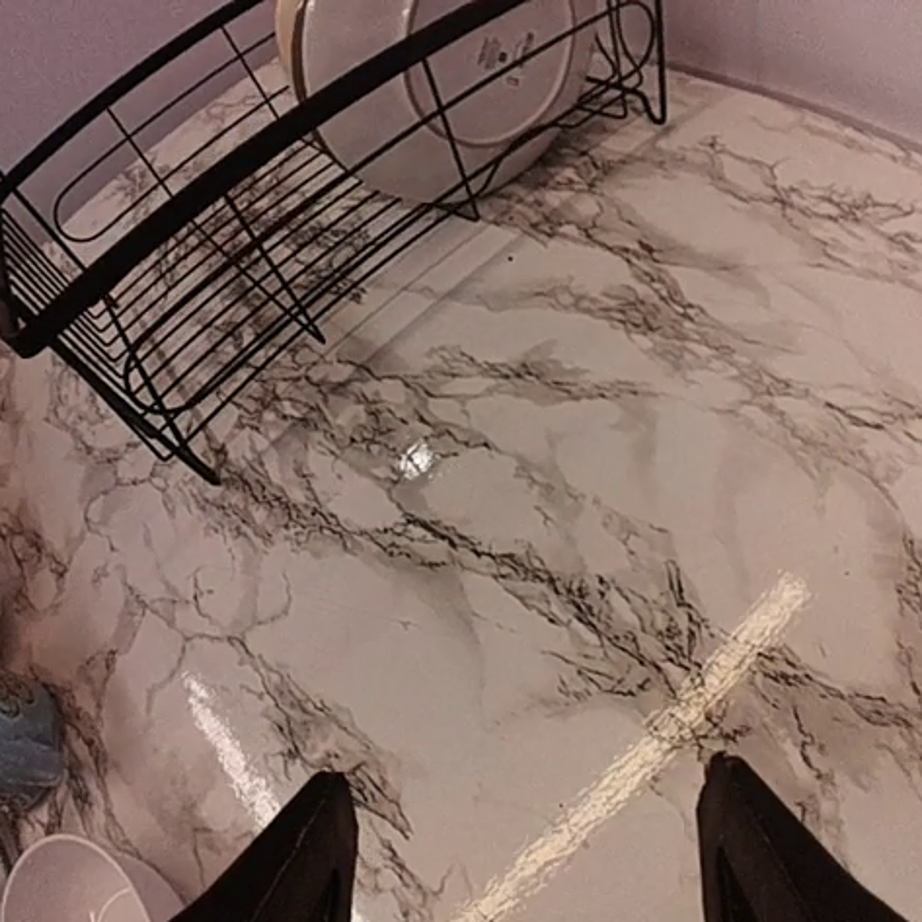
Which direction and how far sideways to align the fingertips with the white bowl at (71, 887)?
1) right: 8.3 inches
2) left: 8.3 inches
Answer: 2) left: 8.3 inches
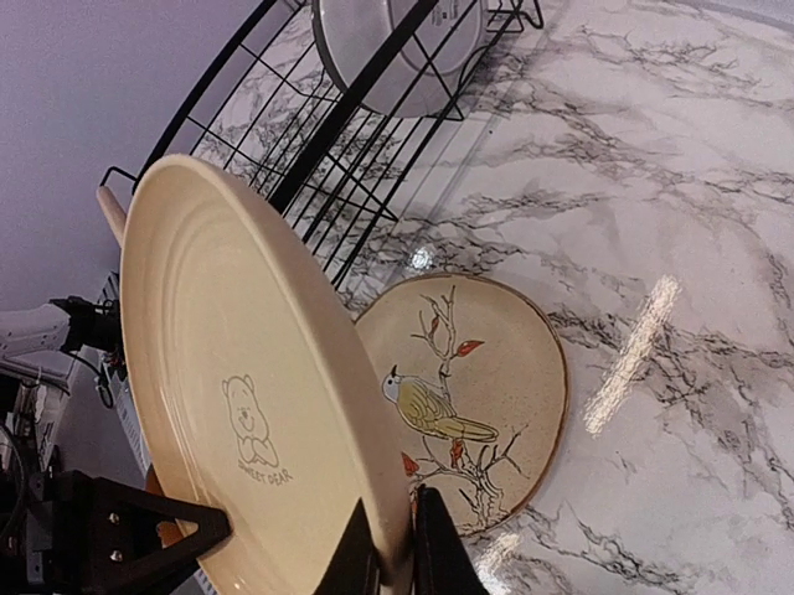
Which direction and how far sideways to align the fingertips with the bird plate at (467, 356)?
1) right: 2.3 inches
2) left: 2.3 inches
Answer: 1) right: 2.3 inches
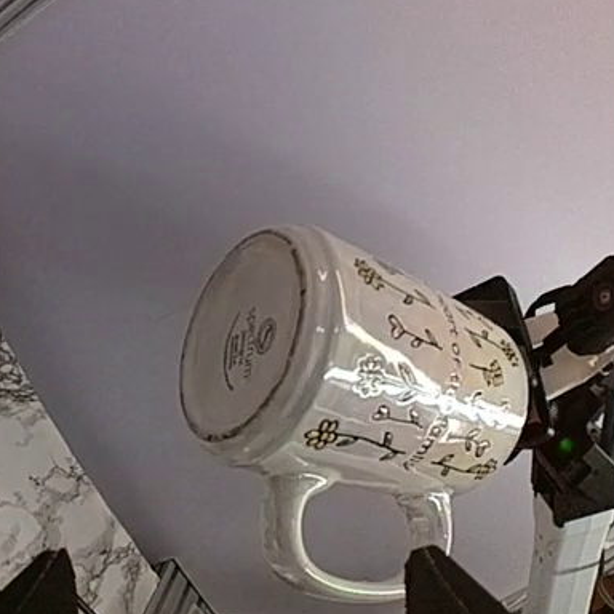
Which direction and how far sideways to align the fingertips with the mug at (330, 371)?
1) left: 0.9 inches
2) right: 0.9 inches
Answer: 2) right: 0.9 inches
